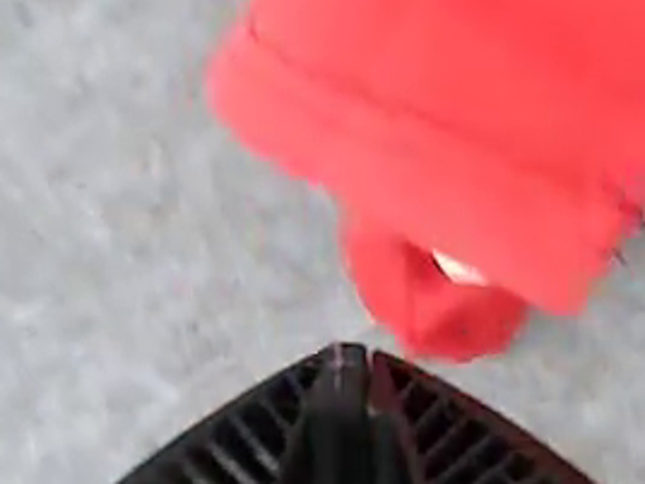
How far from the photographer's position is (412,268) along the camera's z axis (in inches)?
8.12

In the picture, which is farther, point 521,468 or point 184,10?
point 184,10

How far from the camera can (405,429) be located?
11.5 centimetres

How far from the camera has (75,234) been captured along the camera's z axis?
0.24m

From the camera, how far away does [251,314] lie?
23.2 centimetres

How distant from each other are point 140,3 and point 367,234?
0.225ft

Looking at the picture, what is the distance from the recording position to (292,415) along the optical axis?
0.391 ft

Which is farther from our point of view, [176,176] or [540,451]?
[176,176]

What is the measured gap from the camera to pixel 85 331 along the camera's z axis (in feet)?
0.79

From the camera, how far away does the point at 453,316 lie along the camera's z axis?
0.21 meters

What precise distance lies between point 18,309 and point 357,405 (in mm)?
139

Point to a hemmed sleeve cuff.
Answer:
(434, 189)

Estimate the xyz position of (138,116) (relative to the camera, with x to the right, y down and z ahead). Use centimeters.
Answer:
(-3.8, -2.6, 23.1)

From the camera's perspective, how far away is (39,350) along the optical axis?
24.3cm

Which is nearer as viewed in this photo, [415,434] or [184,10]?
[415,434]

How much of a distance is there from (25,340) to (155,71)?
0.213 ft

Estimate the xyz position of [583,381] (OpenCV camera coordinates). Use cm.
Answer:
(5.3, 2.8, 22.0)

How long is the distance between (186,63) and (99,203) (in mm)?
35
